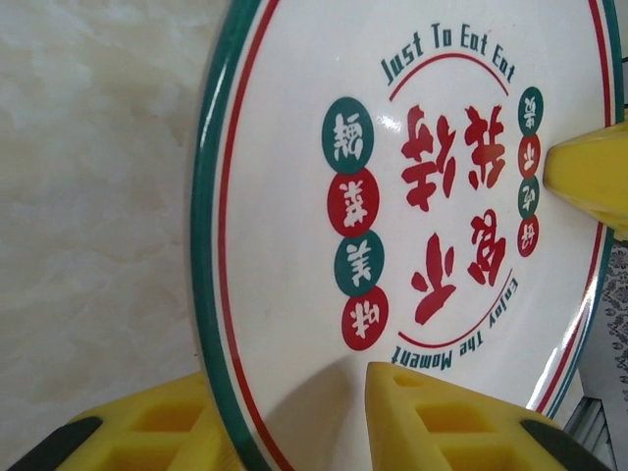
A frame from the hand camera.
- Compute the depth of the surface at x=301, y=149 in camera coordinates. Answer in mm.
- 72 mm.
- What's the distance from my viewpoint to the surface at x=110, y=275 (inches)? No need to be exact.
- 8 in.
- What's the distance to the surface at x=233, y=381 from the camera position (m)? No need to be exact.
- 0.06 m.
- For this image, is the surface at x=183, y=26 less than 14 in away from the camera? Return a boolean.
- True
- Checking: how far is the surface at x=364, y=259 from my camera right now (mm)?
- 90 mm.
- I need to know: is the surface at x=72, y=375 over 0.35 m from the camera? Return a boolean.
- False
